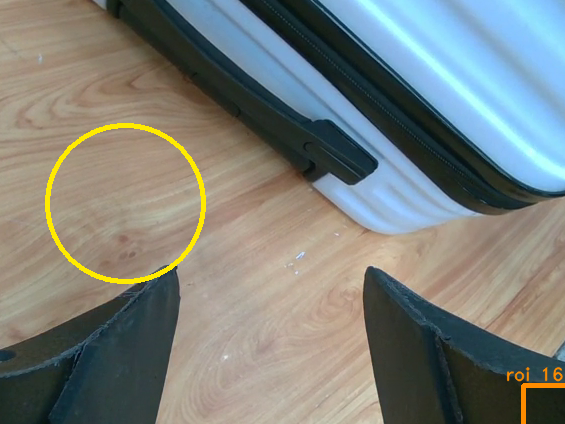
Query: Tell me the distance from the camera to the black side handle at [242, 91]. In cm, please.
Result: It's about 25 centimeters away.
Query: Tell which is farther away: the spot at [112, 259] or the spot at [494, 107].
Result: The spot at [112, 259] is further.
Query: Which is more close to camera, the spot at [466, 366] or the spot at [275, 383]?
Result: The spot at [466, 366] is the nearer one.
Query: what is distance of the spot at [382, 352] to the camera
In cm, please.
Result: Approximately 12 centimeters.
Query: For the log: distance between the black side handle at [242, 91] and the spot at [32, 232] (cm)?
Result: approx 15 centimeters
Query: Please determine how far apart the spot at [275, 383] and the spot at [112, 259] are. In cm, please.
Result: Estimated: 13 centimeters.
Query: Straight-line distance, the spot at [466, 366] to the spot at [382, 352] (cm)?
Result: Around 5 centimeters, point to point.
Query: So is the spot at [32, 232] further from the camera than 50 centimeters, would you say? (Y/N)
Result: N
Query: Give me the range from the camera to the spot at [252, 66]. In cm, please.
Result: About 25 centimeters from the camera.
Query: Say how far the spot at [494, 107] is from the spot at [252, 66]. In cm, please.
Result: Best guess: 13 centimeters.
